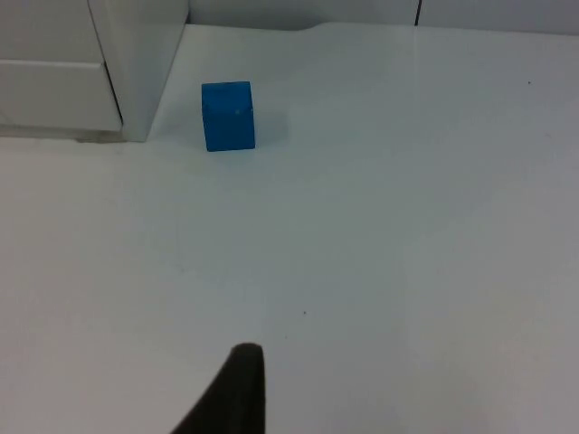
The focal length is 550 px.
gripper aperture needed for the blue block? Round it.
Close to 0.05 metres.
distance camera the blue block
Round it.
Around 0.53 metres.
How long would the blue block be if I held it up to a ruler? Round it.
It measures roughly 0.07 metres.
